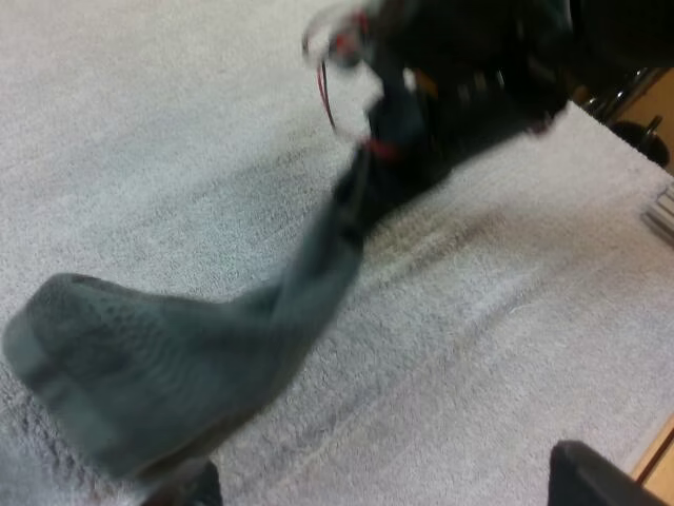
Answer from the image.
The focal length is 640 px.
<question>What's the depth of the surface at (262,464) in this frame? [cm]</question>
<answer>36.5 cm.</answer>
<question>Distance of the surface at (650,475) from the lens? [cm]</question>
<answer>41.4 cm.</answer>
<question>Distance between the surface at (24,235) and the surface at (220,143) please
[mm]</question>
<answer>146 mm.</answer>
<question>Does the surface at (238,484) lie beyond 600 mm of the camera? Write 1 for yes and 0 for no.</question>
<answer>0</answer>
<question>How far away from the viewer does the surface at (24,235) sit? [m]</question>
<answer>0.402 m.</answer>
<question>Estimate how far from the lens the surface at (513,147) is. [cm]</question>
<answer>53.7 cm.</answer>
